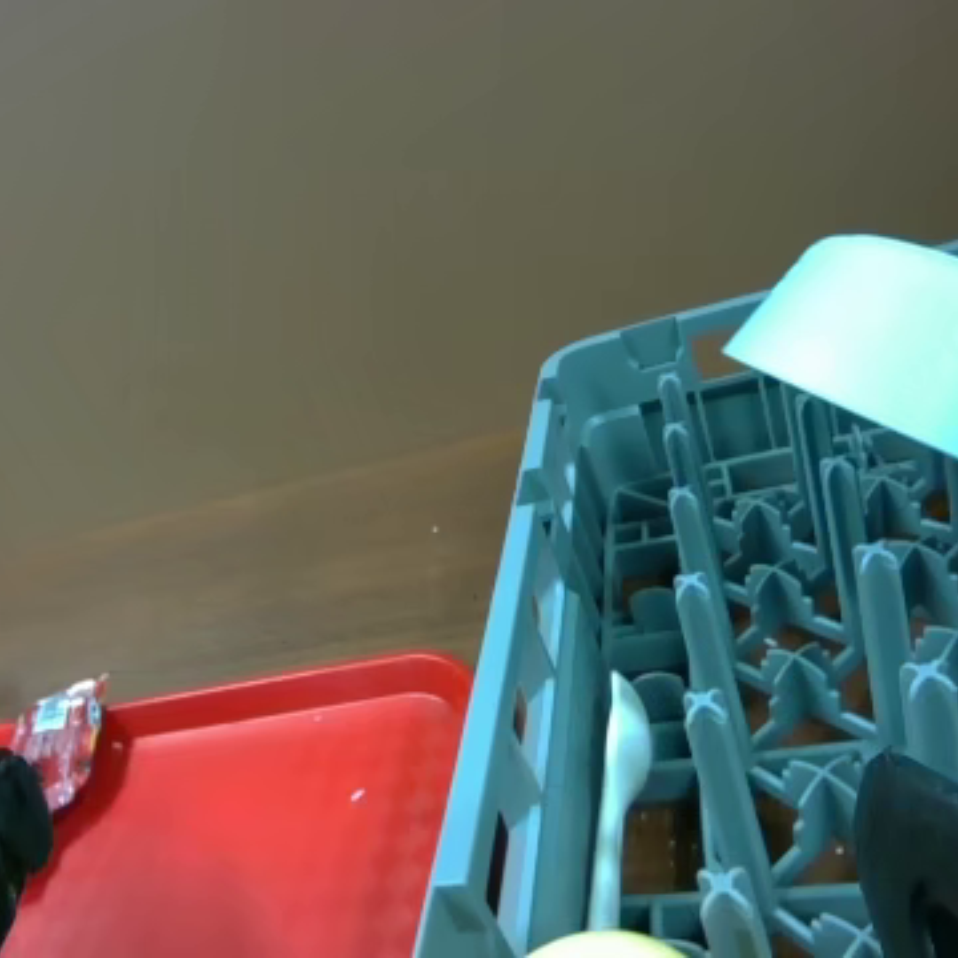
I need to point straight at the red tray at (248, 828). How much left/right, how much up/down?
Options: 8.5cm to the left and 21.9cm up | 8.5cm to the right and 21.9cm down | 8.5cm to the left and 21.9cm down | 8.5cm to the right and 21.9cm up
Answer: 8.5cm to the left and 21.9cm down
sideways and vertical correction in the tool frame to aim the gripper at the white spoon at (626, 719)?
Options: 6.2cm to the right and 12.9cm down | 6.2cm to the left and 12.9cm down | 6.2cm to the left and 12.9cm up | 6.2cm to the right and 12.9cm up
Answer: 6.2cm to the right and 12.9cm down
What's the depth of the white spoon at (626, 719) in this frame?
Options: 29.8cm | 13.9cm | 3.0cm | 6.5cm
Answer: 29.8cm
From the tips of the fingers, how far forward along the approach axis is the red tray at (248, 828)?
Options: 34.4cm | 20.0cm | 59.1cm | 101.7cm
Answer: 20.0cm
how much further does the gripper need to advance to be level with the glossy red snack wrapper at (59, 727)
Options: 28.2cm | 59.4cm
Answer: 28.2cm
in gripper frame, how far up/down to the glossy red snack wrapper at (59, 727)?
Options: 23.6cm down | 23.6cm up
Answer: 23.6cm down
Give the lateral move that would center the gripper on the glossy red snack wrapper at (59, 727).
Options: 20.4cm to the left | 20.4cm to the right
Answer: 20.4cm to the left
